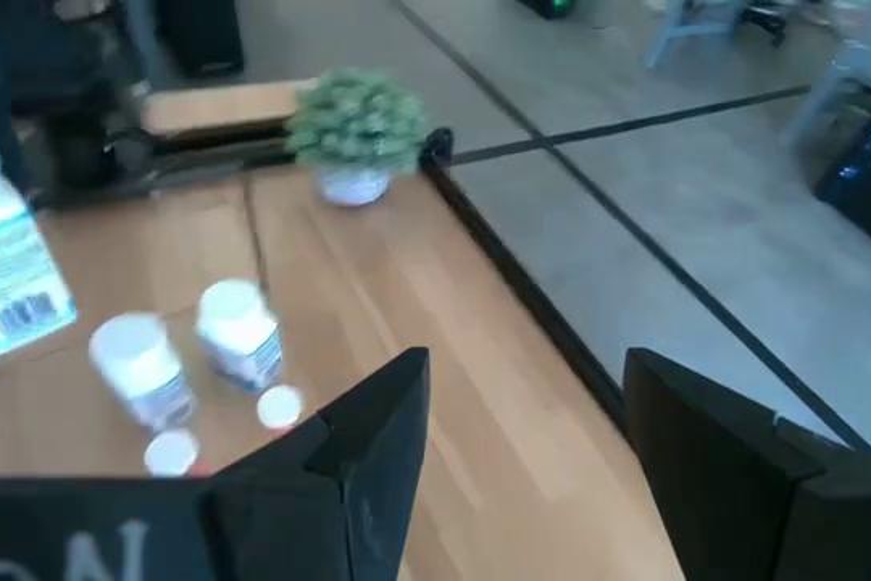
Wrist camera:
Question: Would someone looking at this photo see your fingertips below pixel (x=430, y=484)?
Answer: no

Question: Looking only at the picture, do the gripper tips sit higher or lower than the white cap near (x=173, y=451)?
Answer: higher

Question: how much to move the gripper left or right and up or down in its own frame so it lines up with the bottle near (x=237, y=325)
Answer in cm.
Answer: 17.3 cm to the left / 9.1 cm down

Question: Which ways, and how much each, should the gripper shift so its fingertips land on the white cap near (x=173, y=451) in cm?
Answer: 19.0 cm to the left / 14.2 cm down / 15.5 cm forward

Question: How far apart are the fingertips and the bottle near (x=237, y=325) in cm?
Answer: 29.6 cm

